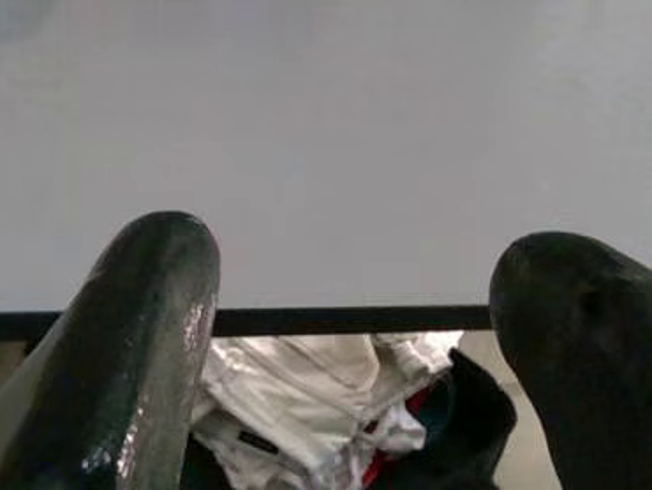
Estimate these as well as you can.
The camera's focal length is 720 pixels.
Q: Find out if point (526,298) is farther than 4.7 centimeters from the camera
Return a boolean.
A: true
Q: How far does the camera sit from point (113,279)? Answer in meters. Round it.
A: about 0.08 meters
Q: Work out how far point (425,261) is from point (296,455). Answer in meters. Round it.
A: about 0.54 meters
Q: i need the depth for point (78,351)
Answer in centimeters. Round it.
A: about 7 centimeters
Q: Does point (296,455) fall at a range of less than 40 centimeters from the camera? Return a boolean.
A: false
